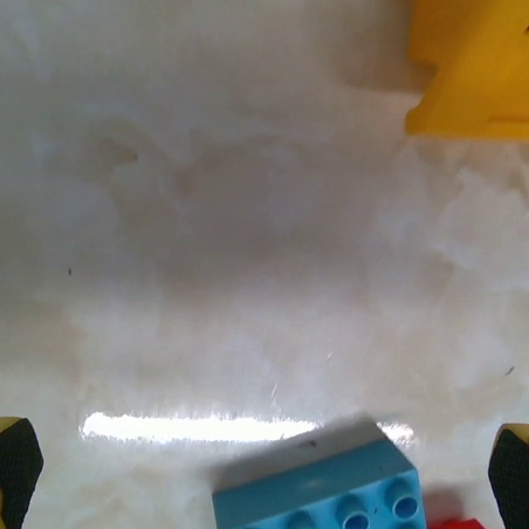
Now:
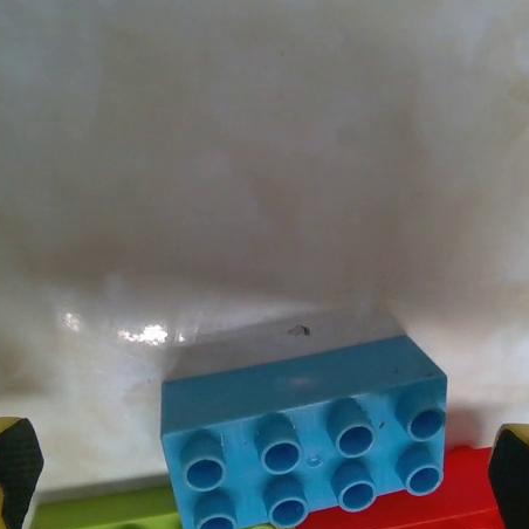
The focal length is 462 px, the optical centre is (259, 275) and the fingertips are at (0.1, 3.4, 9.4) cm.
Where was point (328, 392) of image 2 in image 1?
[334, 490]
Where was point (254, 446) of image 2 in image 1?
out of view
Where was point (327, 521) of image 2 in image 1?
out of view
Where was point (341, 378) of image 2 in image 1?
[342, 478]
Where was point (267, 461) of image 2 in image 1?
out of view
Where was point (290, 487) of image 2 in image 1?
out of view
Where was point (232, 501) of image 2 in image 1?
out of view
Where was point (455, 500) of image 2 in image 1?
out of view
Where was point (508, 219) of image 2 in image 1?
[447, 346]
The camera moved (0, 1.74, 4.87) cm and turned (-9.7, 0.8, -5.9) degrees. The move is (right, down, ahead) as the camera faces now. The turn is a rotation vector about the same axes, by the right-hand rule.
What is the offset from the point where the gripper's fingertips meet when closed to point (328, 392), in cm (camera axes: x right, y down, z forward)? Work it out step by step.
Same point in image 1: (334, 490)
Lens distortion: small
With the camera's turn undone = (334, 490) rotated by (9.7, -0.8, 5.9) degrees = (306, 407)
Disparity in x = 306 - 328 = -22 px
Pixels from centre = 306 - 259 = 47 px
Depth = (focal length × move right - pixels from centre × move ahead) / disparity = (462 × 0 - 47 × 4.87) / (-22) = (0 - 228.89) / (-22) = -228.89 / (-22) = 10.4 cm
Right of the camera = (x - centre x) × depth / focal length = (328 - 259) × 10.4 / 462 = 1.6 cm
Down from the camera = (y - centre y) × depth / focal length = (392 - 275) × 10.4 / 462 = 2.6 cm
From the fingertips = (right, down, depth) - fingertips = (1.6, 2.6, 10.4) - (0.1, 3.4, 9.4) = (1.5, -0.8, 1.0) cm
Is that point where the fingertips would close? maybe
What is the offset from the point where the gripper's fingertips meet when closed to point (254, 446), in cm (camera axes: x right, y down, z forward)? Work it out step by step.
Same point in image 1: out of view, so can't triangulate
Depth ≈ 9.9 cm
Right of the camera = (x - centre x) × depth / focal length = (254 - 259) × 9.9 / 462 = -0.1 cm
Down from the camera = (y - centre y) × depth / focal length = (446 - 275) × 9.9 / 462 = 3.7 cm
From the fingertips = (right, down, depth) - fingertips = (-0.1, 3.7, 9.9) - (0.1, 3.4, 9.4) = (-0.2, 0.3, 0.5) cm
Is that point where the fingertips would close? yes
